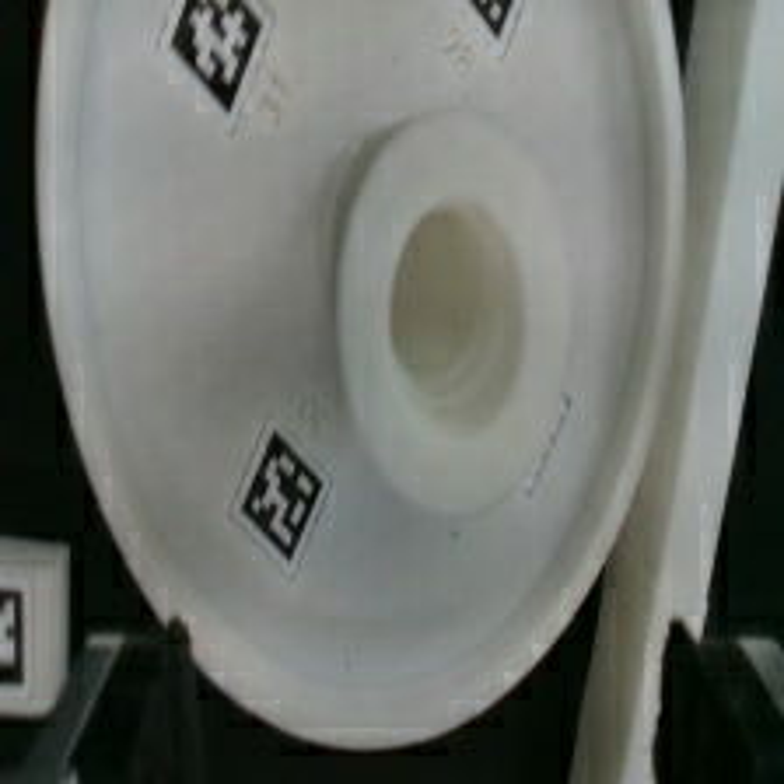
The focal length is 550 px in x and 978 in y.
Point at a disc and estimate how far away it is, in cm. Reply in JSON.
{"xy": [362, 313], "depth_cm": 9.6}
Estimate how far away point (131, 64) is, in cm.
17.2
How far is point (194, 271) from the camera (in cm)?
18.2
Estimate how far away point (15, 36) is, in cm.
16.7
